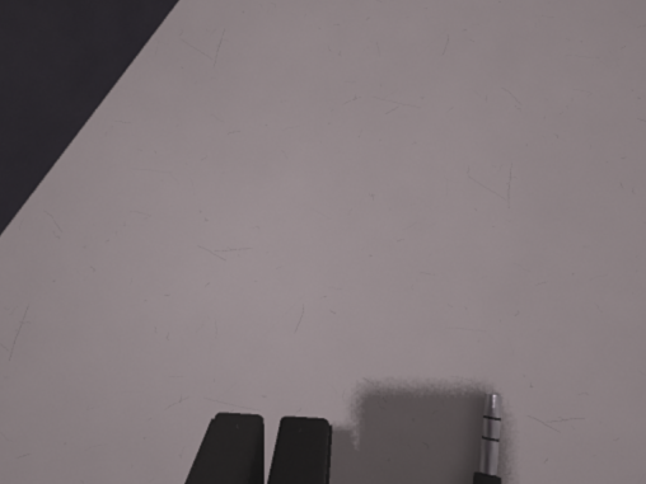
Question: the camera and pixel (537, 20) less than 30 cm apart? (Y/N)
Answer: Y

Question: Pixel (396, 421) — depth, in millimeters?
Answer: 175 mm

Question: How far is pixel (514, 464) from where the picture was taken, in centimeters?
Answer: 17.0 cm

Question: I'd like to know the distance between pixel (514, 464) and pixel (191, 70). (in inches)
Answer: 8.6 in

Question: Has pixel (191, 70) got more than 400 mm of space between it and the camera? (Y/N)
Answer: N

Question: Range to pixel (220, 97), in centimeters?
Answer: 21.4 cm

